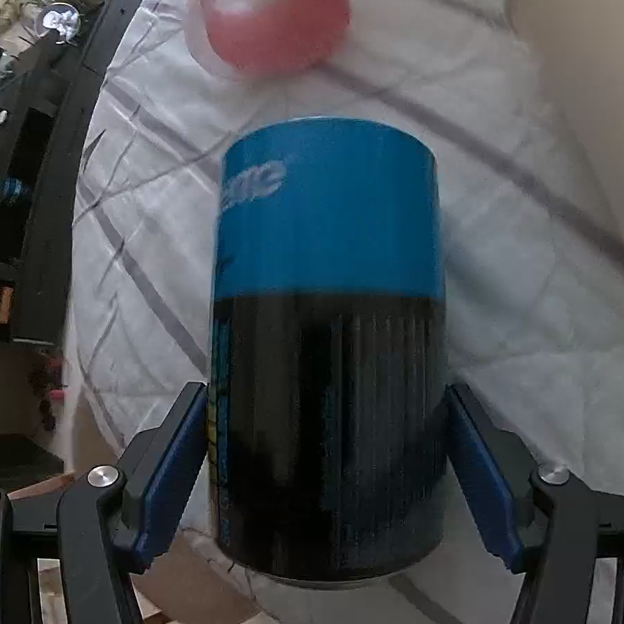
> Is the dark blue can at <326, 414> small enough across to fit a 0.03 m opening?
no
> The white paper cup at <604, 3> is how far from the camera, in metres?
About 0.075 m from the camera.
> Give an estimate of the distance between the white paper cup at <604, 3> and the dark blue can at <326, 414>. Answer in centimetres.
The distance is about 12.2 cm.
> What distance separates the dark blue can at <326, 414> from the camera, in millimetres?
Estimated at 86 mm.
